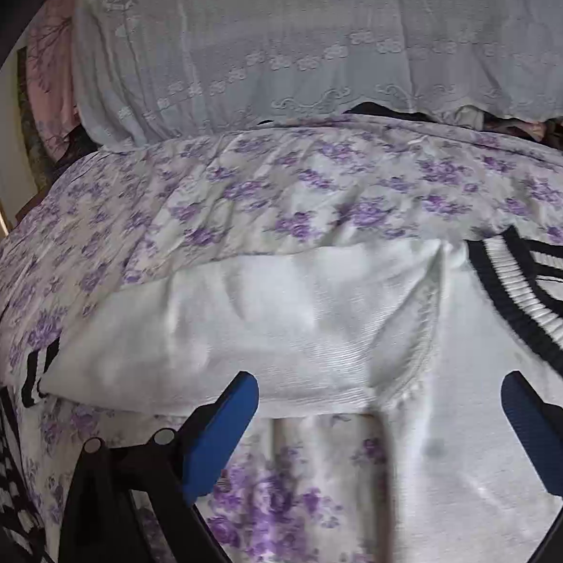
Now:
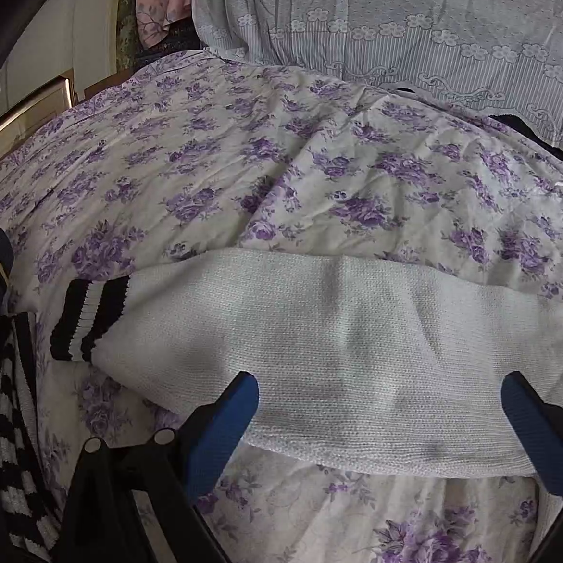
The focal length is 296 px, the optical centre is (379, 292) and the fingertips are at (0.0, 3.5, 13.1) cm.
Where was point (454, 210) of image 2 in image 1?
[279, 205]
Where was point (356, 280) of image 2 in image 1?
[182, 284]
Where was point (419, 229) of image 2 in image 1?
[241, 232]
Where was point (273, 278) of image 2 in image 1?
[133, 303]
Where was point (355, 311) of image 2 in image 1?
[180, 305]
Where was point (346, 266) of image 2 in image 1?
[176, 277]
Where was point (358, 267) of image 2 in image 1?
[184, 274]
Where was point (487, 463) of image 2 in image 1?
[294, 399]
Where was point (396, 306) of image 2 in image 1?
[208, 292]
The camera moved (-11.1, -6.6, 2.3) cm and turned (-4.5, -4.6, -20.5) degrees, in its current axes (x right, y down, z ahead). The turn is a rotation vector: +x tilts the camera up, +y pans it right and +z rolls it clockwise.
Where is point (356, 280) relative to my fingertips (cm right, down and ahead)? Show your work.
Same point in image 1: (182, 284)
Lens distortion: too large to triangulate
Depth ~ 18.0 cm
Right of the camera = (x - centre x) * depth / focal length = (356 - 379) * 18.0 / 296 = -1.4 cm
Down from the camera = (y - centre y) * depth / focal length = (280 - 292) * 18.0 / 296 = -0.7 cm
Offset = (right, down, depth) - fingertips = (-1.4, -0.7, 18.0) - (0.0, 3.5, 13.1) = (-1.4, -4.2, 4.9) cm
If I closed now, would that point be between the fingertips? no
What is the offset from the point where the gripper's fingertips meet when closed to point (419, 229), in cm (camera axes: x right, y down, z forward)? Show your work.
Same point in image 1: (241, 232)
Lens distortion: too large to triangulate
Depth ~ 23.6 cm
Right of the camera = (x - centre x) * depth / focal length = (419 - 379) * 23.6 / 296 = 3.2 cm
Down from the camera = (y - centre y) * depth / focal length = (229 - 292) * 23.6 / 296 = -5.0 cm
Offset = (right, down, depth) - fingertips = (3.2, -5.0, 23.6) - (0.0, 3.5, 13.1) = (3.2, -8.5, 10.5) cm
If I closed now, would that point be between the fingertips? no
